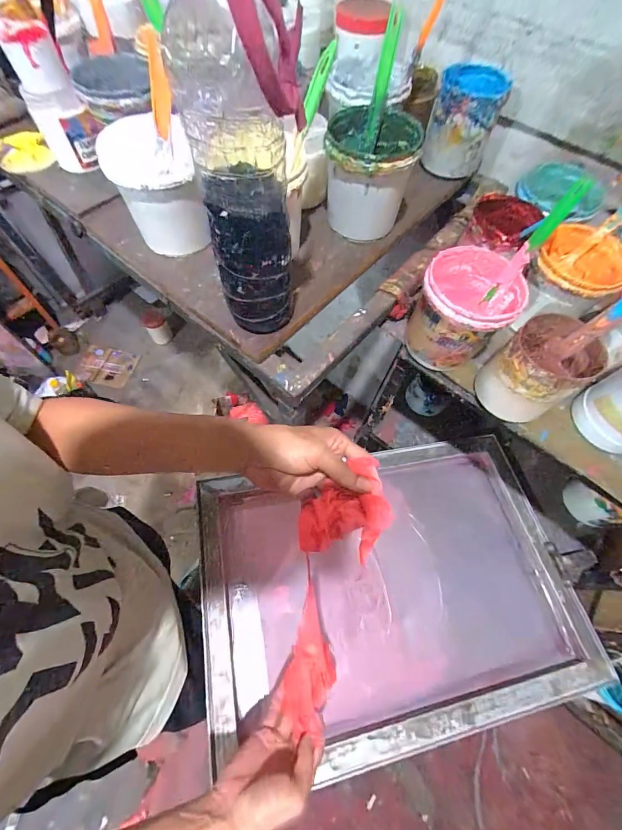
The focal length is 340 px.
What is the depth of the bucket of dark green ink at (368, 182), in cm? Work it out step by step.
Edge pixels: (367, 105), (367, 242)
Actual size ≈ 20.3 cm
Size in pixels = 242 − 105 = 137 px
Depth = focal length × actual size / size in pixels = 340 × 20.3 / 137 = 50.4 cm
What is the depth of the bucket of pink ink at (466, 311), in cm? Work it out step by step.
Edge pixels: (456, 246), (456, 367)
Actual size ≈ 17.4 cm
Size in pixels = 367 − 246 = 121 px
Depth = focal length × actual size / size in pixels = 340 × 17.4 / 121 = 48.9 cm
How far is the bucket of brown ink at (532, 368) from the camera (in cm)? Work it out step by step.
Edge pixels: (494, 416), (586, 325)
Actual size ≈ 17.6 cm
Size in pixels = √((586 − 494)² + (416 − 325)²) = 129 px
Depth = focal length × actual size / size in pixels = 340 × 17.6 / 129 = 46.4 cm
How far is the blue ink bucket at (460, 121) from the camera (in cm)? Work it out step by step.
Edge pixels: (482, 63), (449, 180)
Actual size ≈ 20.5 cm
Size in pixels = √((482 − 449)² + (180 − 63)²) = 122 px
Depth = focal length × actual size / size in pixels = 340 × 20.5 / 122 = 57.1 cm
